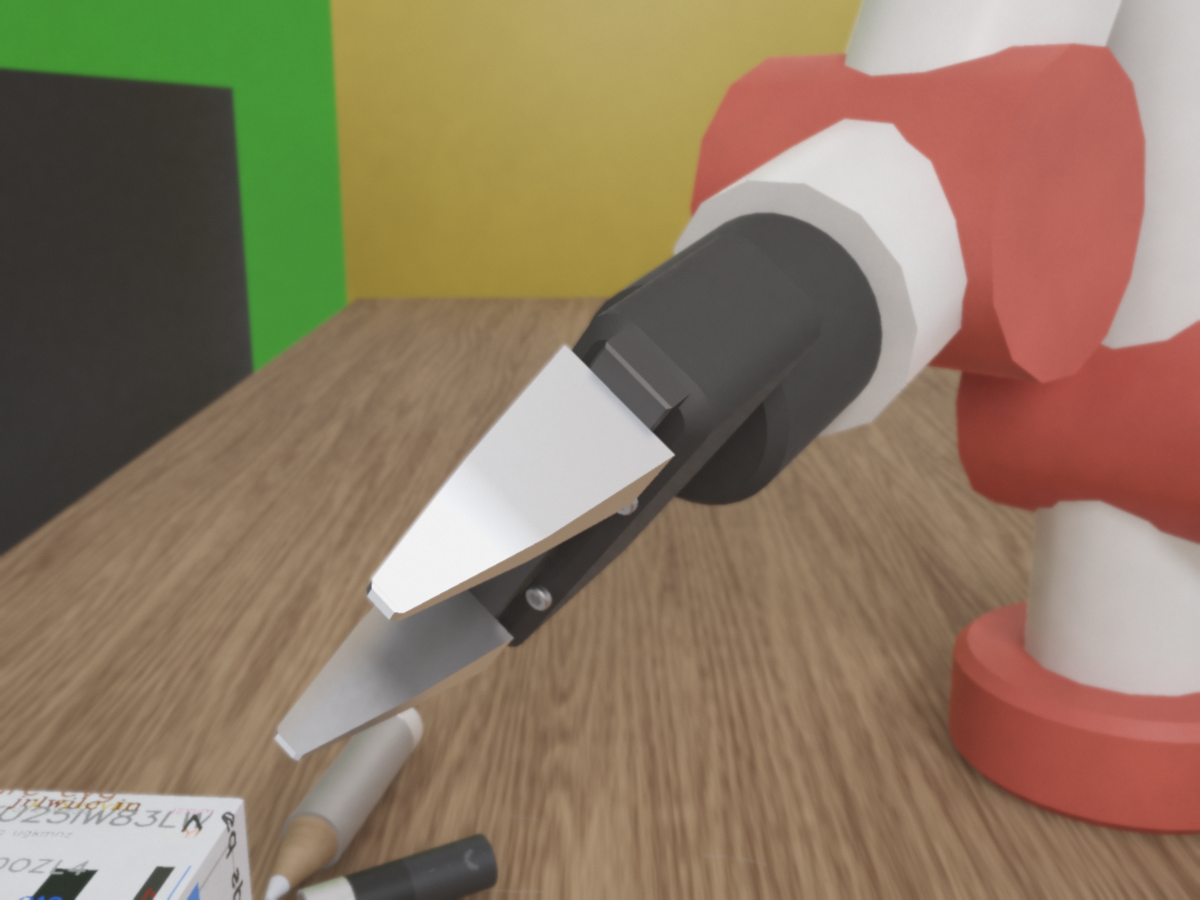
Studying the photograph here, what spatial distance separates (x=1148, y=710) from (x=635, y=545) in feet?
0.935

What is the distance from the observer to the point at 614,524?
0.208 m

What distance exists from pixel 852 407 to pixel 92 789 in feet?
0.865

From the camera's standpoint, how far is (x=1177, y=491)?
0.339m

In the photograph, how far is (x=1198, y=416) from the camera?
33.0 centimetres

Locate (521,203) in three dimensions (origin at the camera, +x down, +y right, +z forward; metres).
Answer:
(-0.279, -0.089, 1.424)

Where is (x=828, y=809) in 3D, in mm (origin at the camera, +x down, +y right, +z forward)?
(107, 68, 374)

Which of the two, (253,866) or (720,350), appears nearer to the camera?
(720,350)

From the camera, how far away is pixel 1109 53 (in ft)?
0.954

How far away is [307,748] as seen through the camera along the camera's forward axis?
198mm

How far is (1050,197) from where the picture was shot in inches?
11.14

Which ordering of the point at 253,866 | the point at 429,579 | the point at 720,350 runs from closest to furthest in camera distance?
1. the point at 429,579
2. the point at 720,350
3. the point at 253,866

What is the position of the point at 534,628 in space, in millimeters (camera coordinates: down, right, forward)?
(33, -12, 236)

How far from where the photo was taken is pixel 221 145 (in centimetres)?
136.9

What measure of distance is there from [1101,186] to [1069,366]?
4.3 cm

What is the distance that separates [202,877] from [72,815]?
0.100 feet

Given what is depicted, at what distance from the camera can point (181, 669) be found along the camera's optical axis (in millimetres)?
471

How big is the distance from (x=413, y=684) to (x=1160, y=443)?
22.4cm

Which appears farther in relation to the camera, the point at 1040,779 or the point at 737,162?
the point at 1040,779

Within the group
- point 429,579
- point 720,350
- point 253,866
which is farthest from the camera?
point 253,866

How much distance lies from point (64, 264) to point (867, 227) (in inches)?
33.86

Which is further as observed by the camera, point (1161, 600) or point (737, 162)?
point (1161, 600)

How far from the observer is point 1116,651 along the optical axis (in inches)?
14.49
